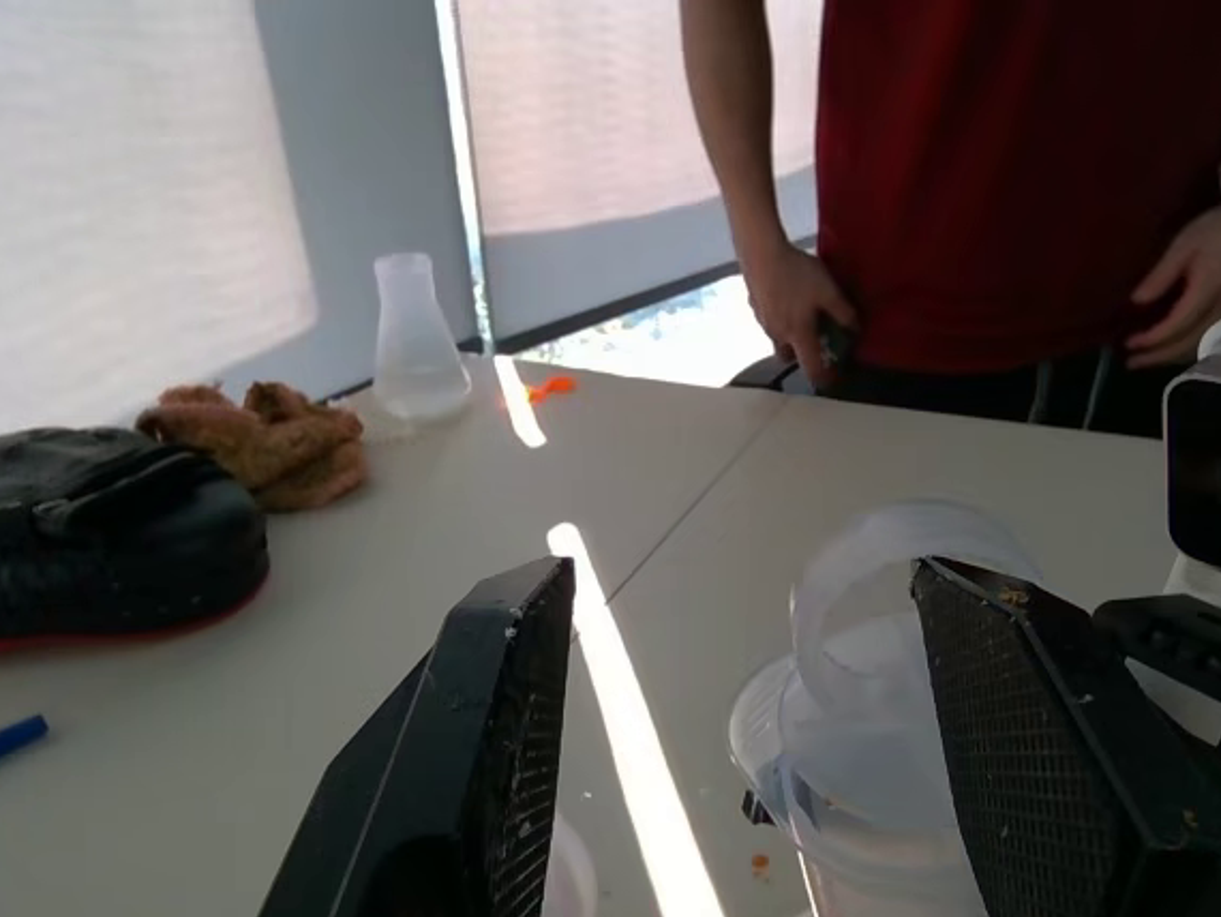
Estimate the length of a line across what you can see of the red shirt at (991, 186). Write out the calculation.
Physical size ≈ 33.5 cm
Opposite edges: (819, 186), (1217, 186)
Size in pixels = 1217 - 819 = 398 px
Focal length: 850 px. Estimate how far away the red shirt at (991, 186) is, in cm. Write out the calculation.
Distance = focal length * physical size / size in pixels = 850 * 33.5 / 398 = 71.5 cm
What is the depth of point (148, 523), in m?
0.470
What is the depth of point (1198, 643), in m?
0.141
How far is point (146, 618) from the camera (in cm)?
46.1
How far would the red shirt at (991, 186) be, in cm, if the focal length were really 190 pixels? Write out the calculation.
Distance = focal length * physical size / size in pixels = 190 * 33.5 / 398 = 16.0 cm
